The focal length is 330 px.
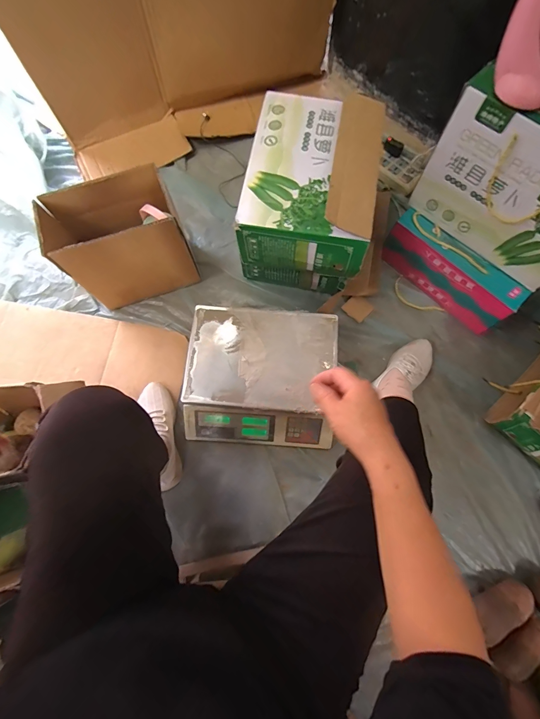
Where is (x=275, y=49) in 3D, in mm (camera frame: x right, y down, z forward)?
(17, -959, 1010)

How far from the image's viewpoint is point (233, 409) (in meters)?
0.710

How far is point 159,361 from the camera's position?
33.01 inches

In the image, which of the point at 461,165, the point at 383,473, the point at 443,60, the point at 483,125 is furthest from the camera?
the point at 443,60

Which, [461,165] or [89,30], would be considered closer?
[461,165]

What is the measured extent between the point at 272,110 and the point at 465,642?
0.889m

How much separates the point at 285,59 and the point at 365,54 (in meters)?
0.247

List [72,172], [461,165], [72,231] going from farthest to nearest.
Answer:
[72,172], [72,231], [461,165]

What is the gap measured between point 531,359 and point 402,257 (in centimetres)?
41.7

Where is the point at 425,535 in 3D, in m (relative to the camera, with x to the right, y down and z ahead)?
(0.137, 0.156, 0.289)

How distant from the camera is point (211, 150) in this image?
1.044 m

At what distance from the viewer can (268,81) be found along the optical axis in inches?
42.30

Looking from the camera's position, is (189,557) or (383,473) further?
(189,557)

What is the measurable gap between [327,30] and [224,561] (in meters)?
1.460

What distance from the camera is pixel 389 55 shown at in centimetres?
92.7

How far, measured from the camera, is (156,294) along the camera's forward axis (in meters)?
0.887

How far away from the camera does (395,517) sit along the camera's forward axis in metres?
0.306

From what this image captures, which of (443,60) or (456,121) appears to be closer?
(456,121)

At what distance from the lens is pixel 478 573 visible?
707mm

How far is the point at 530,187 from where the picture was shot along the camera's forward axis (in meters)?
0.598

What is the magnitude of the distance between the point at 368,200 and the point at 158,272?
1.670 feet

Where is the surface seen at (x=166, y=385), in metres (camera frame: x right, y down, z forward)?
(-0.259, 0.066, 0.815)

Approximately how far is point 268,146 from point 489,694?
2.724 ft
